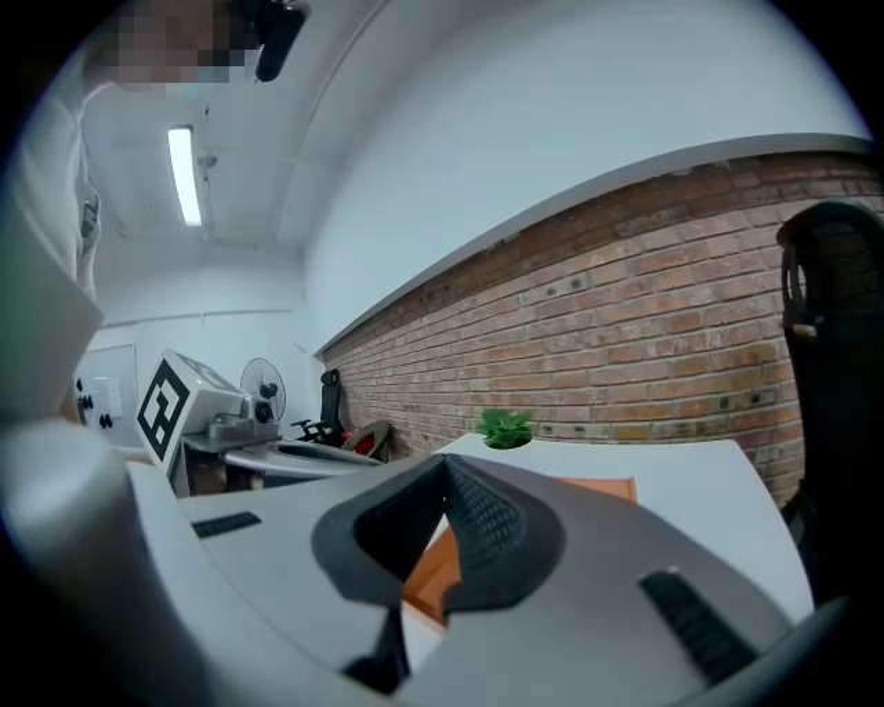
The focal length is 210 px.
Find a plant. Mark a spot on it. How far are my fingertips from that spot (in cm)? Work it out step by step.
Where the fingertips would meet: pixel (430, 451), depth ≈ 10.7 cm
Plant: pixel (504, 431), depth ≈ 40.4 cm
Forward = object depth - fingertip depth = 40.4 - 10.7 = 29.7 cm
Right of the fingertips ≈ 13.2 cm
Down from the fingertips ≈ 10.8 cm
Distance = √(forward² + right² + down²) = √(29.7² + 13.2² + 10.8²) = 34.2 cm
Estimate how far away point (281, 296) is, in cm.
265.8
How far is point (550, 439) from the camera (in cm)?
68.1
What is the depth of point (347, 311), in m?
1.550
